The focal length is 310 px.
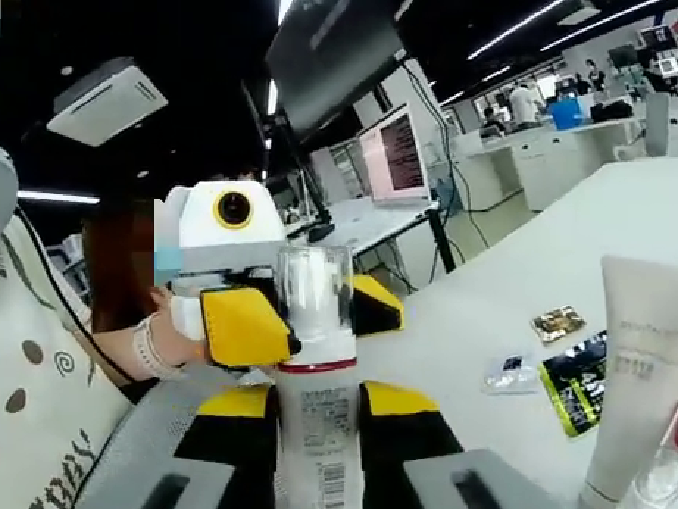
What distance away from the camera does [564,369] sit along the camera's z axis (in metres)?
0.247

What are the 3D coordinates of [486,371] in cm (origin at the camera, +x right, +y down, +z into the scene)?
(17.3, 13.6, 31.5)

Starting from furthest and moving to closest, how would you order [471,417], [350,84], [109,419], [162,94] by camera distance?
[162,94]
[350,84]
[471,417]
[109,419]

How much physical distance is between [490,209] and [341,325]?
382.7cm

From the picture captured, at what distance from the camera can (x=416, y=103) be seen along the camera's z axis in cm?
407.2

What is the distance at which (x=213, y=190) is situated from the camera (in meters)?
0.193

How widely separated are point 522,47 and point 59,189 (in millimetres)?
7933

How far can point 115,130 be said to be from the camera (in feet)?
7.599

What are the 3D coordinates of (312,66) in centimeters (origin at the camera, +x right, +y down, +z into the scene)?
(-6.3, -49.4, 71.0)

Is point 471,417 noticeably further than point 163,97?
No

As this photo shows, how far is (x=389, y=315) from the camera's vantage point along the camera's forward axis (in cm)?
12.8

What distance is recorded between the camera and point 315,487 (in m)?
0.096

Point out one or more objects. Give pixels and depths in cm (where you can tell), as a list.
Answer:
- small clear bottle (639, 496)
- white tube (639, 380)
- clear sachet (511, 372)
- white pump bottle (316, 402): 10.2 cm
- green packet (575, 387)
- gold sachet (558, 324): 31.6 cm

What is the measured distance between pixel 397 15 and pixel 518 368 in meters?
4.076

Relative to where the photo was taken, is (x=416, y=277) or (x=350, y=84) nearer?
(x=350, y=84)

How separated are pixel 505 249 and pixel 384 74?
44.0cm

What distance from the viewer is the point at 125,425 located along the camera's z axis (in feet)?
0.582

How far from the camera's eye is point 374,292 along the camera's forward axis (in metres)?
0.135
